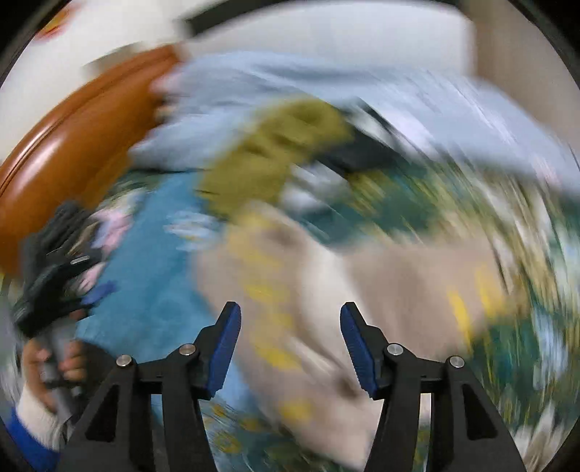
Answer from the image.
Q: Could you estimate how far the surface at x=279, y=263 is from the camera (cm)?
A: 25.1 cm
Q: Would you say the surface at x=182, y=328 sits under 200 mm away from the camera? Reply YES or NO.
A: NO
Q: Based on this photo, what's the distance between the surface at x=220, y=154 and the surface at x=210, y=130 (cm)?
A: 26.2 cm
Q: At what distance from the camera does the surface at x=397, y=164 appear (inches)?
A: 16.3 in
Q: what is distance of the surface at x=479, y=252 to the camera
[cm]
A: 19.7 cm
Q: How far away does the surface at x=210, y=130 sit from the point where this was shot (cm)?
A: 62.1 cm
